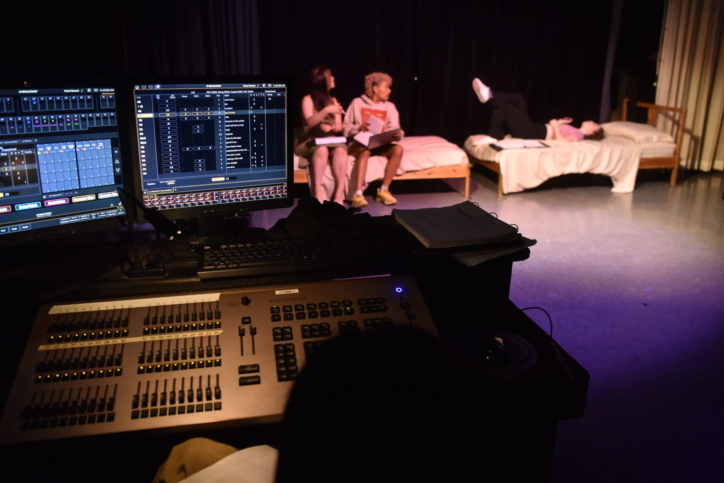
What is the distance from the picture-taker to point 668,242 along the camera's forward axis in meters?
4.00

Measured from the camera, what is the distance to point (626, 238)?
4096 millimetres

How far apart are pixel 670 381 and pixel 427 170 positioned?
3085 millimetres

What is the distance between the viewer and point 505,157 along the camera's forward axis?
5.11 meters

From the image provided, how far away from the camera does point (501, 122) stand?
18.5 feet

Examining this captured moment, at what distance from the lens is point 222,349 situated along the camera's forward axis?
1.09m

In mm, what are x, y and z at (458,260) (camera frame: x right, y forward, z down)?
(223, 1330, 44)

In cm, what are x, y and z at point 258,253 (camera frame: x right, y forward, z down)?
(-24, 131, 3)

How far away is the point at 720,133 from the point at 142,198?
627 cm

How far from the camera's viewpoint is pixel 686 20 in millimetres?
5921

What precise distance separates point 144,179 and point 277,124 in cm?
37

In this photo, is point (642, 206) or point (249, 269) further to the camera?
point (642, 206)

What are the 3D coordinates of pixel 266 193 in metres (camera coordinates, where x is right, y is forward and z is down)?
(-0.26, 1.55, -0.13)

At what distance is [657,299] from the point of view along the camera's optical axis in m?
3.08

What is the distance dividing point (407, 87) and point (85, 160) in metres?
5.49

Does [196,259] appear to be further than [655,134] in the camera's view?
No

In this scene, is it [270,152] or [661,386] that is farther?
[661,386]

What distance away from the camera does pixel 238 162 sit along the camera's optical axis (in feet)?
4.91

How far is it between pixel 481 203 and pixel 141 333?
418cm

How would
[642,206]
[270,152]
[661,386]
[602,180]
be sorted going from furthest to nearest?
[602,180] → [642,206] → [661,386] → [270,152]

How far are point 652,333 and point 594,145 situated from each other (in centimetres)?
299

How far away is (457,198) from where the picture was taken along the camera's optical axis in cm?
513

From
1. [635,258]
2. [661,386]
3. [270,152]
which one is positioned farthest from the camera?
[635,258]
